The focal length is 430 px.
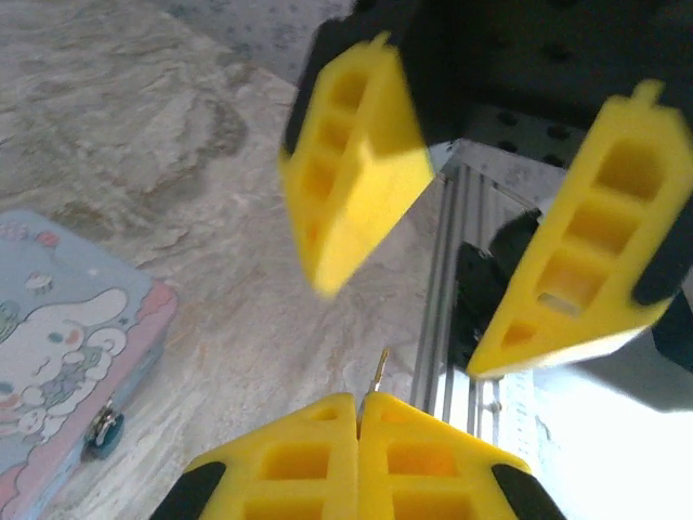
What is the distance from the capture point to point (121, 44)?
21.38 inches

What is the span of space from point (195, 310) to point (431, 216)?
1.227 ft

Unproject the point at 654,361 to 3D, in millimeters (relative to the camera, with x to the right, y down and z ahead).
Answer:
(481, 157, 651)

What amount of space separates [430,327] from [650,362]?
0.409 meters

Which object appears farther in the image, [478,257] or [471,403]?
[478,257]

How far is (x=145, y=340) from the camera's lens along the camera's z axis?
269 mm

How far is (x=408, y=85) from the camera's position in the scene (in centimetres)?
11.0

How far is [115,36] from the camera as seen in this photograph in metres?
0.548

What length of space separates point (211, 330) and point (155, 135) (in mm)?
248

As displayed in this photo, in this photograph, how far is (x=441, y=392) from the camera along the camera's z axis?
1.448ft

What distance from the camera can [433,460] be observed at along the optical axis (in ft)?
0.234

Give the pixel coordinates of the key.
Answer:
(379, 368)

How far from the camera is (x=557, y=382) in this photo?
0.526 m

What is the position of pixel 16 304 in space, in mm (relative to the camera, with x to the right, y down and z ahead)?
(-194, 26, 248)

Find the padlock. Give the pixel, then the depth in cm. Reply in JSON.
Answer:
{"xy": [105, 428], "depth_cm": 26.1}

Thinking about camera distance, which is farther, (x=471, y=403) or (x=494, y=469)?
(x=471, y=403)

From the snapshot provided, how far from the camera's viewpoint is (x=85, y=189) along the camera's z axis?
0.398m

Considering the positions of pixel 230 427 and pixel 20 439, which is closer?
pixel 20 439

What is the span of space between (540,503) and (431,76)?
0.338 feet
